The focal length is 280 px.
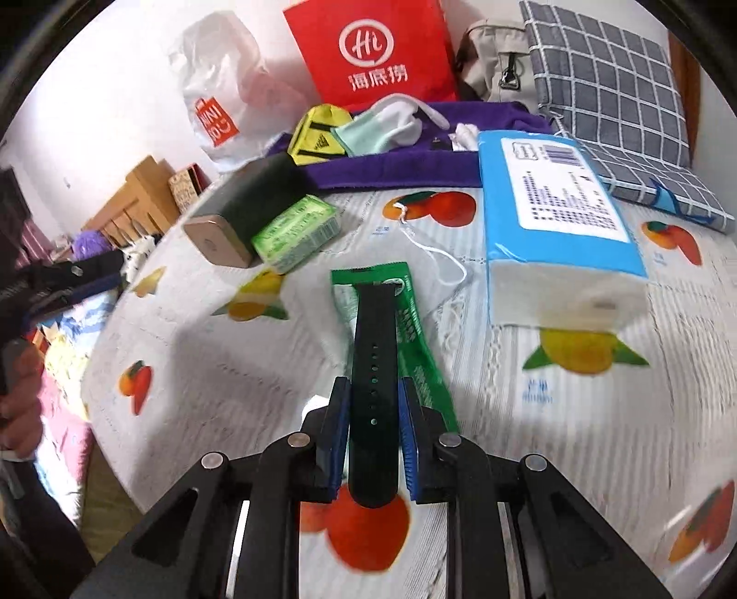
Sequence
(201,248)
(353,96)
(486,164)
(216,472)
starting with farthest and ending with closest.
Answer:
(353,96)
(201,248)
(486,164)
(216,472)

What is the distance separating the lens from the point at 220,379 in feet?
0.610

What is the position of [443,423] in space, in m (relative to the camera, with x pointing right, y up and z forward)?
(0.023, -0.036, 0.087)

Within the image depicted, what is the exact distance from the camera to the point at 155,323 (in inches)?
10.12

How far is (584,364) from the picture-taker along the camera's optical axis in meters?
0.126

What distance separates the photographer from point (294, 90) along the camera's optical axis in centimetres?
38.0

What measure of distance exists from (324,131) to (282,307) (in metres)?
0.262

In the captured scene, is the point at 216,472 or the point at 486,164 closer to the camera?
the point at 216,472

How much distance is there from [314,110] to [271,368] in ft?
1.089

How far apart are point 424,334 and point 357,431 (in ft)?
0.254

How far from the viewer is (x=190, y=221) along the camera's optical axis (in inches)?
9.23

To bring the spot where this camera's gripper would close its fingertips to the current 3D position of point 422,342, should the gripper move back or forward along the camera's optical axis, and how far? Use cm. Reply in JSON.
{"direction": "forward", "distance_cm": 2.6}

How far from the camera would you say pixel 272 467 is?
2.46 inches

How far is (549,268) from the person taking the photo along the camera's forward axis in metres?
0.108

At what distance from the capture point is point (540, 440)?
4.44 inches

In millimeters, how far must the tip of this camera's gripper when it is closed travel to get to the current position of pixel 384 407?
17

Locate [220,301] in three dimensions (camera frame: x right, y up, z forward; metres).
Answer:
(-0.145, 0.012, 0.240)

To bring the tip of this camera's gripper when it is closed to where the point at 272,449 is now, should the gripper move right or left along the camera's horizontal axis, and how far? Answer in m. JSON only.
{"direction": "left", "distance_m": 0.030}

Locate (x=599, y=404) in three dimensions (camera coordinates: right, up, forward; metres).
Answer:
(0.120, -0.048, 0.110)

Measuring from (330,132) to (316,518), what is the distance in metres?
0.406

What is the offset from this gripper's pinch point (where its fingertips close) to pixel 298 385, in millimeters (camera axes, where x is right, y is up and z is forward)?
(-48, -8, 38)

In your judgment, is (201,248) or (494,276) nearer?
(494,276)

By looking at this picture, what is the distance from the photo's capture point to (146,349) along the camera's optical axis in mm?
235

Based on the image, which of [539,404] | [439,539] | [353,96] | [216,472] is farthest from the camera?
[353,96]

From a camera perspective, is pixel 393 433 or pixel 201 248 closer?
pixel 393 433
